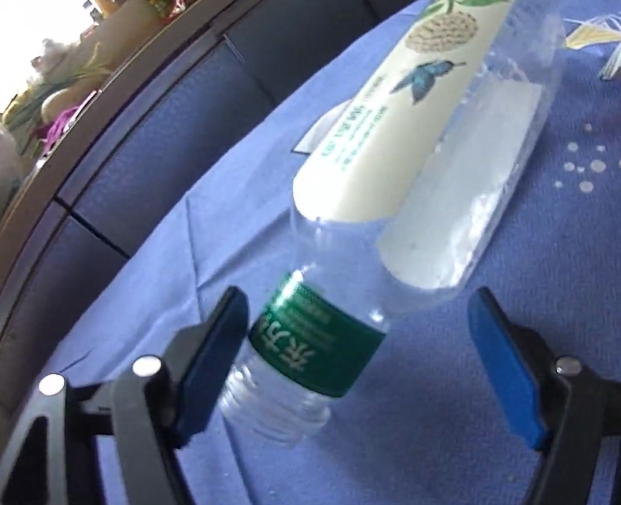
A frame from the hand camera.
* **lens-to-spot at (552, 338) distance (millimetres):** 100
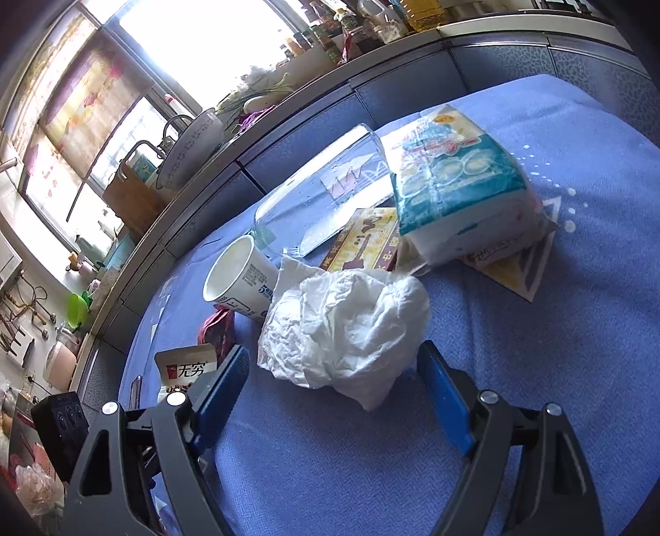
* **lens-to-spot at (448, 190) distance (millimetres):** 99
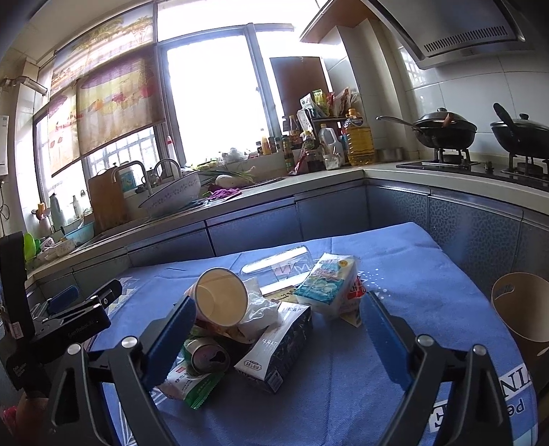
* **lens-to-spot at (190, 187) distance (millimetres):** 940
